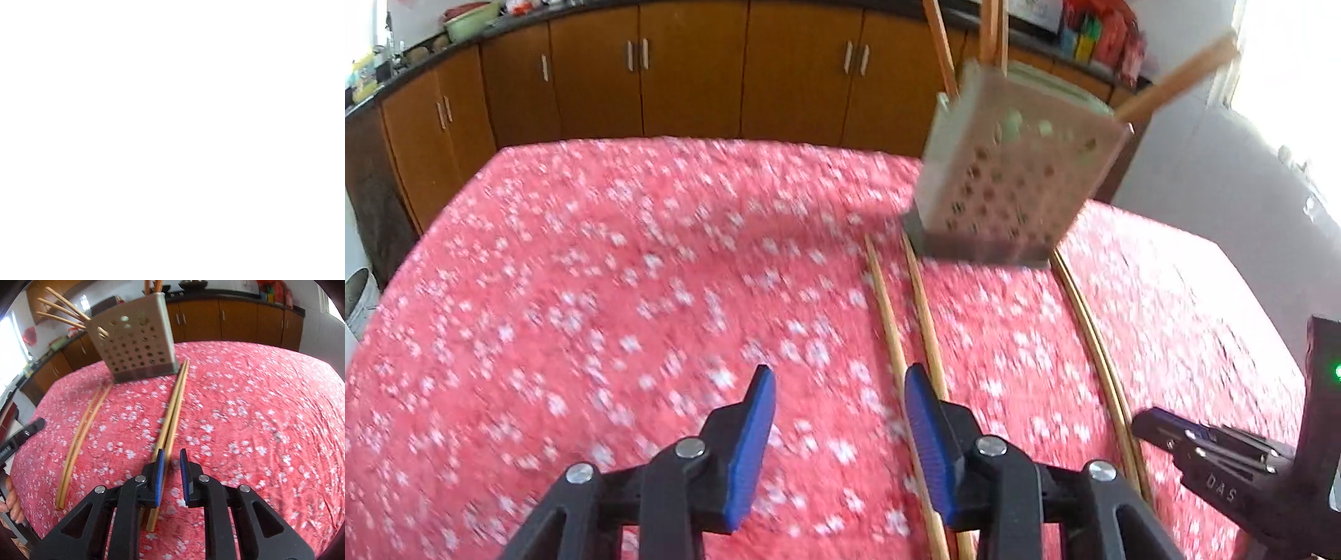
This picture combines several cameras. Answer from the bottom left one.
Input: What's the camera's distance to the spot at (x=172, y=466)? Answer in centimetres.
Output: 12.8 centimetres.
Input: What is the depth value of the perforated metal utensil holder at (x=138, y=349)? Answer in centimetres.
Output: 18.7 centimetres.
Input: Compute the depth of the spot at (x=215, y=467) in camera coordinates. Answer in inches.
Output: 4.7 inches.
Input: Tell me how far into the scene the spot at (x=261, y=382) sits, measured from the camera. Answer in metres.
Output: 0.179 metres.
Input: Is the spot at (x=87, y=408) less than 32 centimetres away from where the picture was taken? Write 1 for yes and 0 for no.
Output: 1
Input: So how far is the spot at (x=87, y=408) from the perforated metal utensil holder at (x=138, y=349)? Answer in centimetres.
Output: 14.2 centimetres.
